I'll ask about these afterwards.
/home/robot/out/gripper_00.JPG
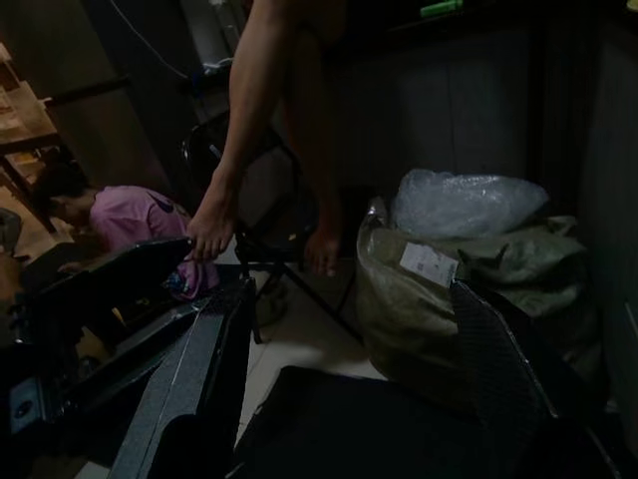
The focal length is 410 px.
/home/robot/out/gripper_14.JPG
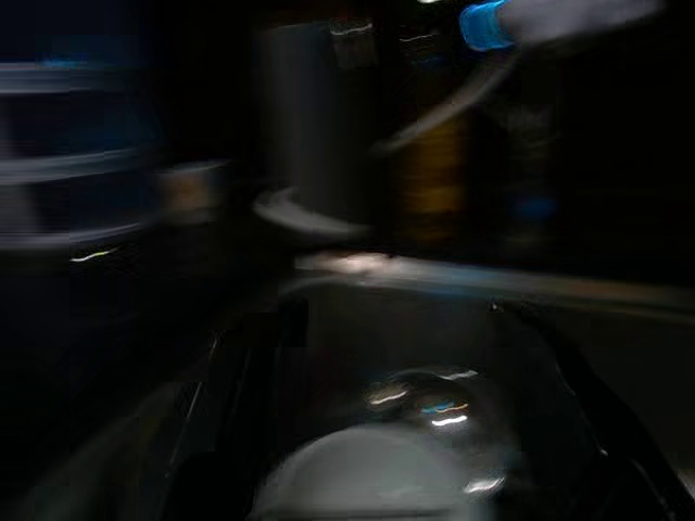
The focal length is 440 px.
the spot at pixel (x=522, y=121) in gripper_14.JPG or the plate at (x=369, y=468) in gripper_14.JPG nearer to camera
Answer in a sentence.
The plate at (x=369, y=468) in gripper_14.JPG is nearer the lens.

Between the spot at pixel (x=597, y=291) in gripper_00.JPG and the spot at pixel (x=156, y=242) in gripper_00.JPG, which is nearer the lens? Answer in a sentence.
The spot at pixel (x=156, y=242) in gripper_00.JPG is closer.

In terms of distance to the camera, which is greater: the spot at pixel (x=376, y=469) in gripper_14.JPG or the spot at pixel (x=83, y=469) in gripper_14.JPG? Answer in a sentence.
The more distant is the spot at pixel (x=376, y=469) in gripper_14.JPG.

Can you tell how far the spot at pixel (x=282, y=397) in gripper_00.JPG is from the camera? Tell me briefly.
Close to 1.127 meters.

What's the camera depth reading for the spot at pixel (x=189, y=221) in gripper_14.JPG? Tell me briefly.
0.636 meters from the camera.

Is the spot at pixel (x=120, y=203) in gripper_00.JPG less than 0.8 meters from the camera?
No

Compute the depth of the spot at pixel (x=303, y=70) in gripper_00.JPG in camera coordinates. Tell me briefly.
Estimated at 0.875 meters.

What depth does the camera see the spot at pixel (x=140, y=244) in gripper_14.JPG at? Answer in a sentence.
Its depth is about 0.563 meters.

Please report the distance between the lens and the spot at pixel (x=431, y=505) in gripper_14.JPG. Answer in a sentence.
The camera is 0.309 meters from the spot at pixel (x=431, y=505) in gripper_14.JPG.

